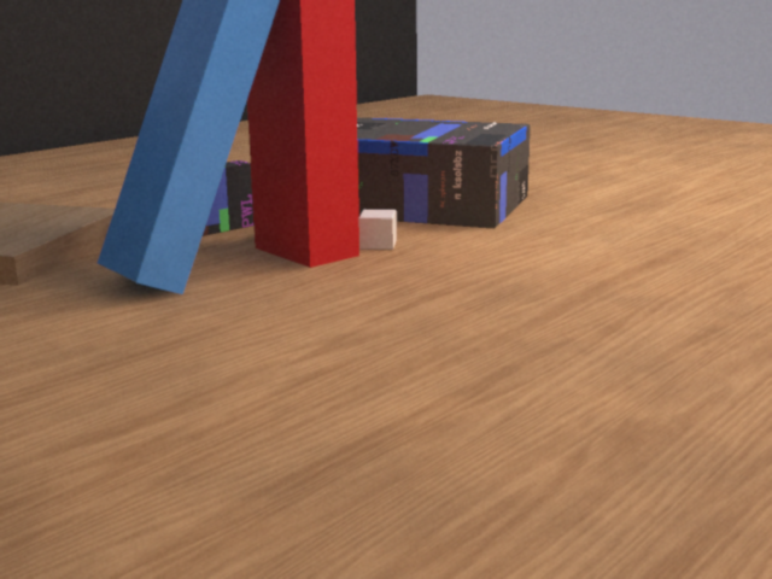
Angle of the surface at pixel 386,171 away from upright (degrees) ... 0
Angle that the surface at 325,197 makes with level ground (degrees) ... 90
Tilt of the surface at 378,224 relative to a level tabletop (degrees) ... 89
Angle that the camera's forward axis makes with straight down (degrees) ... 72
